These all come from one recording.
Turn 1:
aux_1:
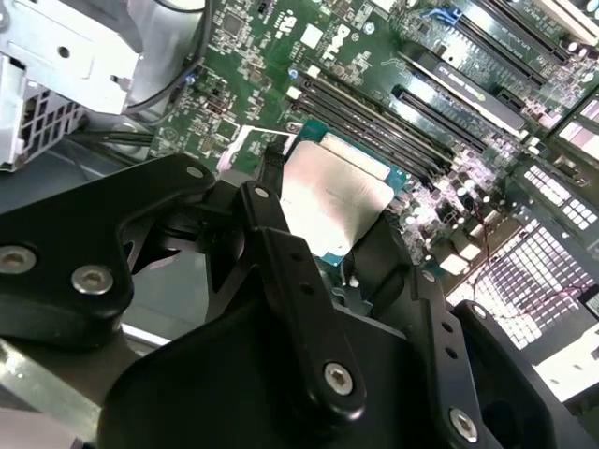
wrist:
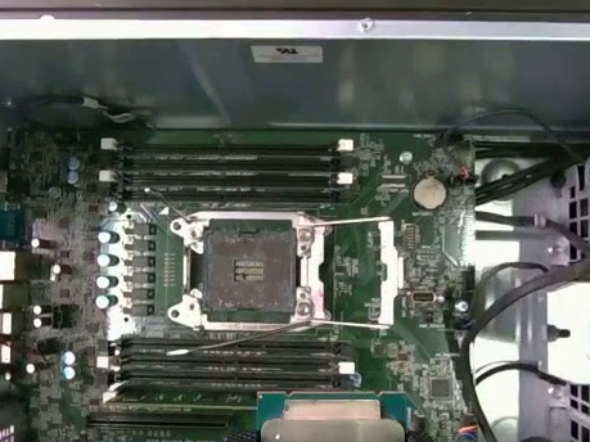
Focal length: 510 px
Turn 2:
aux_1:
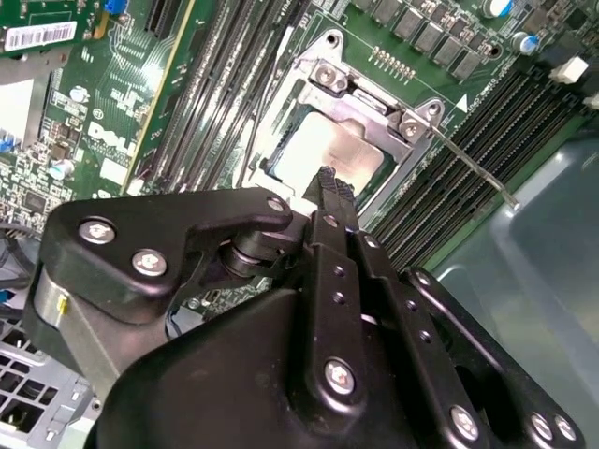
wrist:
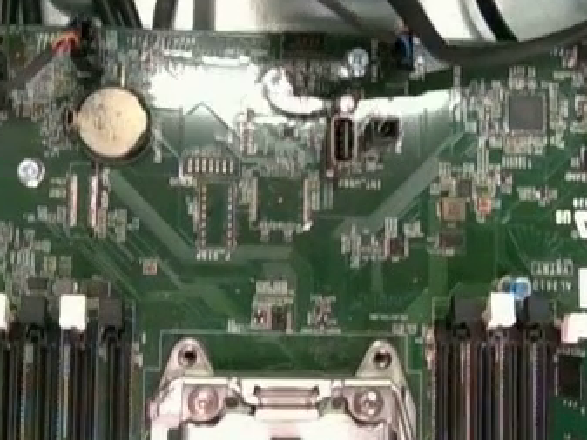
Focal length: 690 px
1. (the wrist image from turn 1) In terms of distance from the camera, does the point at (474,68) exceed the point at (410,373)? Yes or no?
no
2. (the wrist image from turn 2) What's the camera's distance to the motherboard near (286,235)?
~202 millimeters
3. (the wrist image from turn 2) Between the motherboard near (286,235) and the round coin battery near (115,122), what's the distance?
~58 millimeters
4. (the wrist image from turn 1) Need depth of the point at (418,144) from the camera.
~331 millimeters
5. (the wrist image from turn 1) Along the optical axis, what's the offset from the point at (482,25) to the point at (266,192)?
~145 millimeters
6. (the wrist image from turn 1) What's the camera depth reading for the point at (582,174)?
~312 millimeters
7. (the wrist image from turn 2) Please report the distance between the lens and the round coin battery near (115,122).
~196 millimeters
